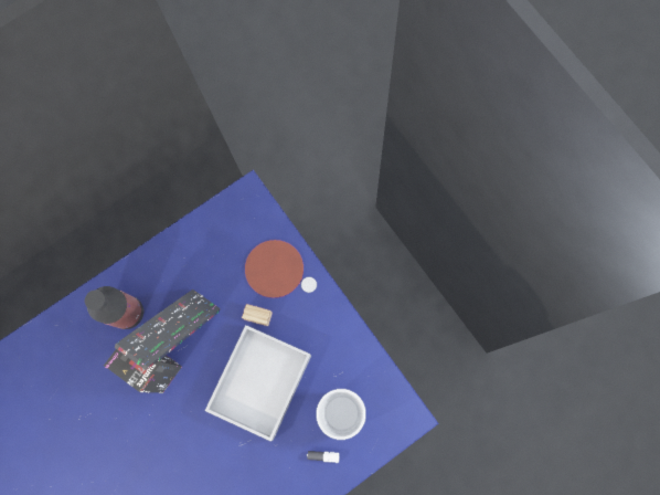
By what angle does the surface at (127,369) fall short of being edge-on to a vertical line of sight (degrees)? 90
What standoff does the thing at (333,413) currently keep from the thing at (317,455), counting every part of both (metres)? 0.033
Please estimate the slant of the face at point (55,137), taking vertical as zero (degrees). 0
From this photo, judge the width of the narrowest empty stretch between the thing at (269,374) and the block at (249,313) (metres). 0.010
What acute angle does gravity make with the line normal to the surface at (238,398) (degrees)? 0
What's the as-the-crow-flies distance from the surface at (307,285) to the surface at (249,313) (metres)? 0.108
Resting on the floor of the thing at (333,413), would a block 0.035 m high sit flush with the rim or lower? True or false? True
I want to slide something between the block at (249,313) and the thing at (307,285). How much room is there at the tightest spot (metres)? 0.065
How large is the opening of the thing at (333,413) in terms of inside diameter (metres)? 0.068
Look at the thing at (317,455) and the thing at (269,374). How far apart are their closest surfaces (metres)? 0.059
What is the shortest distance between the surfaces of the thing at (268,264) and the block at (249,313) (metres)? 0.023
